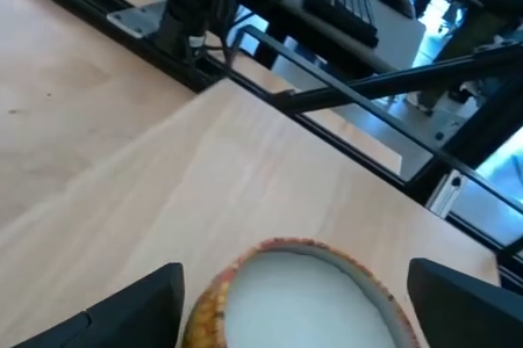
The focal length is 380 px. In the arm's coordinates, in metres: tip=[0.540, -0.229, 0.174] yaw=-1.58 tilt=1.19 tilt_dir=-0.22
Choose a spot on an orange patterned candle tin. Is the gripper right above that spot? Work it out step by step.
Orange patterned candle tin: pixel (287, 298)
Spot straight below the gripper: (293, 273)
Error right in the image ≈ -0.006 m
Error up in the image ≈ -0.012 m
Image right, in the arm's axes = (cos(yaw), sin(yaw)) = (cos(-1.58), sin(-1.58)) = (-0.009, -1.000)
Image up, in the arm's axes = (-sin(yaw), cos(yaw)) = (1.000, -0.009)
Move = error right * image right + error up * image up = -0.006 * (-0.009, -1.000) + (-0.012) * (1.000, -0.009) = (-0.012, 0.006) m
Goal = tip + move = (0.540, -0.229) + (-0.012, 0.006) = (0.528, -0.223) m
Distance to move = sqrt((-0.012)^2 + 0.006^2) = 0.013 m
Lined up (within 0.02 m)? 0.013 < 0.02, so yes
